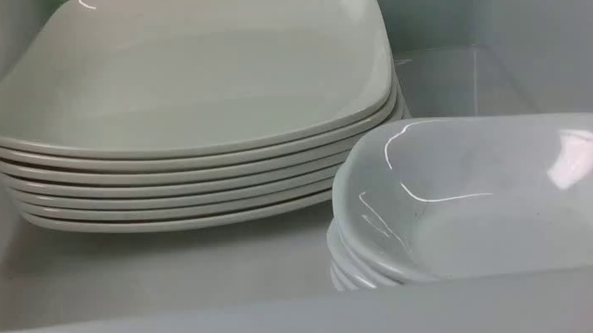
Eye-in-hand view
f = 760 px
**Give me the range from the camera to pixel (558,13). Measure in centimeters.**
47.6 cm.

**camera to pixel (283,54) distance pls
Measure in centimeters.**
51.7 cm.

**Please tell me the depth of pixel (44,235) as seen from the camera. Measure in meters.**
0.447 m.

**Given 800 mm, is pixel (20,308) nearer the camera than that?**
Yes.

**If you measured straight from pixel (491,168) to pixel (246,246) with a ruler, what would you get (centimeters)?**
15.8 cm.

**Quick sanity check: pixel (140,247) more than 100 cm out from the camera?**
No.

